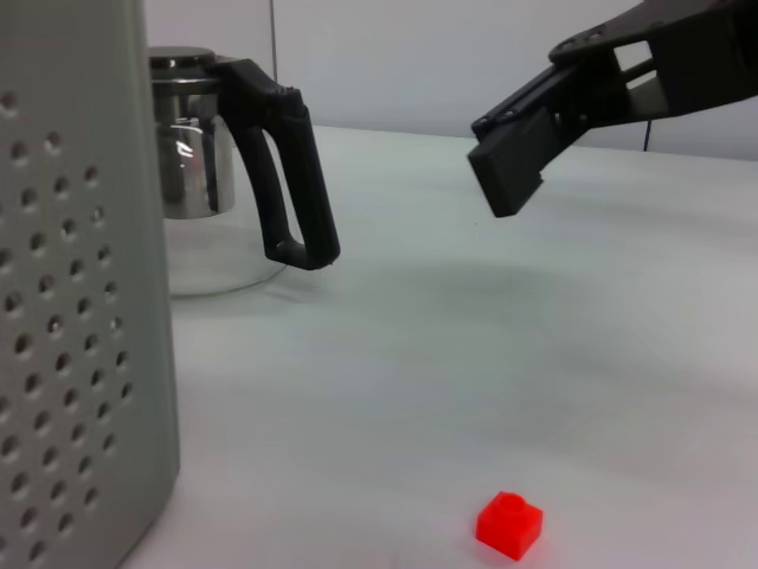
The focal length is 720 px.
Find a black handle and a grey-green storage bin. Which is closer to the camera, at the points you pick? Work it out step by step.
Black handle: pixel (310, 184), depth ≈ 35.9 cm
Grey-green storage bin: pixel (72, 308), depth ≈ 17.4 cm
Depths: 17.4 < 35.9
Closer: grey-green storage bin
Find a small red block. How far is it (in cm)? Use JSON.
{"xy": [511, 524], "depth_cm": 22.7}
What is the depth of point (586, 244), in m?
0.471
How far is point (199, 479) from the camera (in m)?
0.258
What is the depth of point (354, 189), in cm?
58.0
